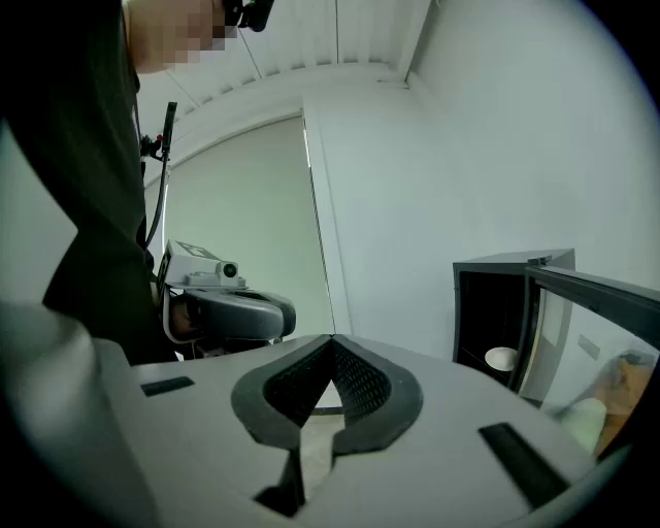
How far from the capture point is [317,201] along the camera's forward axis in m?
0.921

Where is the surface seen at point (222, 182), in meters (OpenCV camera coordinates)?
(-0.915, -0.659, 1.059)

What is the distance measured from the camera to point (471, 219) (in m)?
0.839

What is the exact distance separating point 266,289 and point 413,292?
37.26 inches

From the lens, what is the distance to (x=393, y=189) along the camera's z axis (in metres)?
0.897

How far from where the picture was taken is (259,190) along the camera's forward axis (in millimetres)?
1029

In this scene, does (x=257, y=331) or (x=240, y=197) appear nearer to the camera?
(x=257, y=331)

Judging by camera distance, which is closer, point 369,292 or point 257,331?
point 257,331

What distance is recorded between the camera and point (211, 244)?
41.21 inches

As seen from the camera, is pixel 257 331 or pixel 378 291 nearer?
pixel 257 331

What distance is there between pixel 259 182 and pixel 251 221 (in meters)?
0.308

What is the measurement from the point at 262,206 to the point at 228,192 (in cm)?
37.0

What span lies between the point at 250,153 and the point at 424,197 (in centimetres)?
137.5

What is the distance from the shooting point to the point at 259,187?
3.379 feet

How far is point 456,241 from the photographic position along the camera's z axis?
0.860 m

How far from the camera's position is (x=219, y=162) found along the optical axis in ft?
3.516

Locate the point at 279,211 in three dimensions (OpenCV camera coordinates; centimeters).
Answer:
(-35.6, -33.6, 101.0)
